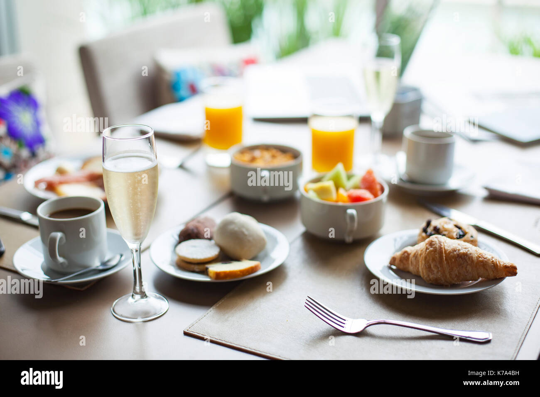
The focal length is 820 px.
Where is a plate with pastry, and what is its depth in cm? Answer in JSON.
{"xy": [438, 259], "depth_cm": 85.1}
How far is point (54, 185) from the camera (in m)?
1.115
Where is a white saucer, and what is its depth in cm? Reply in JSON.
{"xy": [399, 277], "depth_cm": 87.6}
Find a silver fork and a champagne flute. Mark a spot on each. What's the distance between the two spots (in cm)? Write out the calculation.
Silver fork: at (365, 323), depth ≈ 80.5 cm
Champagne flute: at (133, 208), depth ≈ 80.2 cm
Difference in the image plane ≈ 25.4 cm
Depth difference = 80.5 - 80.2 = 0.3 cm
Distance = √(difference in the image plane² + depth difference²) = √(25.4² + 0.3²) = 25.4 cm
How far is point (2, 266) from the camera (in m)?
0.924
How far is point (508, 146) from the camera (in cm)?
130.5
